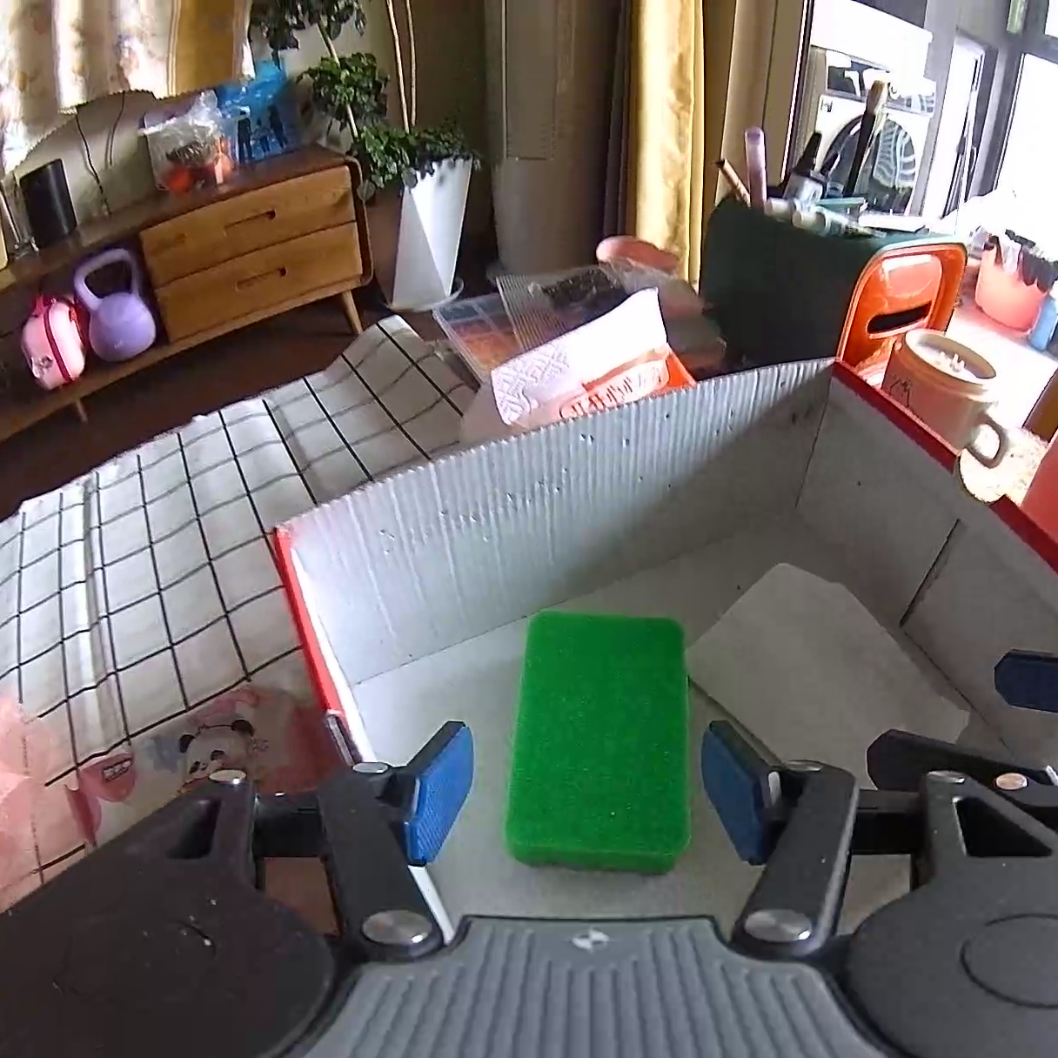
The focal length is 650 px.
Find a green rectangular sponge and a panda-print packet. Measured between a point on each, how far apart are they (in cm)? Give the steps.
Green rectangular sponge: pixel (597, 787), depth ≈ 23.4 cm
Panda-print packet: pixel (258, 732), depth ≈ 25.6 cm
Gap in the image plane ≈ 14.9 cm
Depth gap = 25.6 - 23.4 = 2.2 cm
Straight-line distance = sqrt(gap in the image plane^2 + depth gap^2) = sqrt(14.9^2 + 2.2^2) = 15.1 cm
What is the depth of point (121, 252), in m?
1.017
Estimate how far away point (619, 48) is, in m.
1.121
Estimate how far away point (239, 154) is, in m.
1.196
